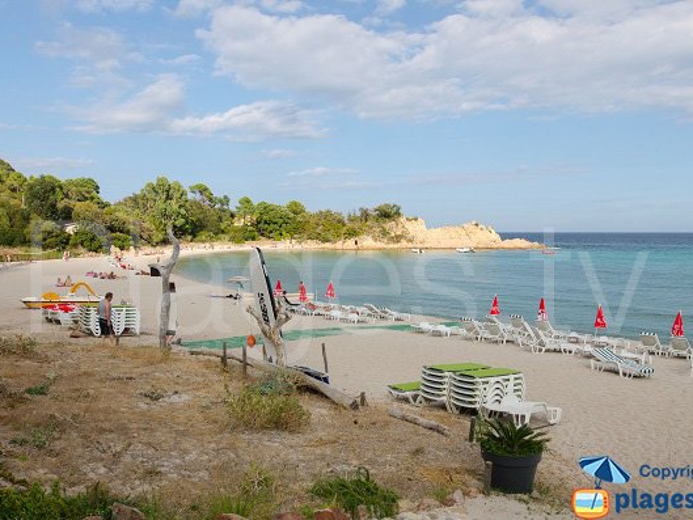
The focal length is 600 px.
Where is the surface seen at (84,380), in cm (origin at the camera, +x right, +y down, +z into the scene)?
(-415, 191, 935)

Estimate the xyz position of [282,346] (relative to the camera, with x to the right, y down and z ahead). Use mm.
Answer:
(-1114, 1500, 10301)

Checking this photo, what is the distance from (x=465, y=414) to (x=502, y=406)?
0.73 metres

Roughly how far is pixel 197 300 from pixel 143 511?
2464 centimetres

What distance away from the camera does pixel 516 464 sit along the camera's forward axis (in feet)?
18.9

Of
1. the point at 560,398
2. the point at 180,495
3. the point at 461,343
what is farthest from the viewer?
the point at 461,343

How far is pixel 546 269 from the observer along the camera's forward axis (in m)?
66.3

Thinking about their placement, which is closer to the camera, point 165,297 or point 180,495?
point 180,495

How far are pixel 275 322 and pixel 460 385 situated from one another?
3.24 m

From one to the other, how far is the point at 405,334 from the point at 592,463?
46.7ft

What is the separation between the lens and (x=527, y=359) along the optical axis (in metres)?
15.6

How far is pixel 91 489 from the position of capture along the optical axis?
4949 millimetres

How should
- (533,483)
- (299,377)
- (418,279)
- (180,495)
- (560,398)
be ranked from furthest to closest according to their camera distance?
(418,279), (560,398), (299,377), (533,483), (180,495)

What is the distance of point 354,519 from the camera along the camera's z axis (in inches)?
193

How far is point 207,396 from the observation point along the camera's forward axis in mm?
8993

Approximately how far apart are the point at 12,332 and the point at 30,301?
4766mm

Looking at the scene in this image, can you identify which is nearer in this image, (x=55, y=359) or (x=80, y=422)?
(x=80, y=422)

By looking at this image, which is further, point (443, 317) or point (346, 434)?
point (443, 317)

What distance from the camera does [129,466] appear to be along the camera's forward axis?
585 centimetres

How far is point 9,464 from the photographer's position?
213 inches

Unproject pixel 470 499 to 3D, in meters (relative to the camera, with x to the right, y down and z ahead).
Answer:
(1.17, 2.26, 5.64)

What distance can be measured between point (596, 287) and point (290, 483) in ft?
149

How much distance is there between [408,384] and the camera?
1082 centimetres
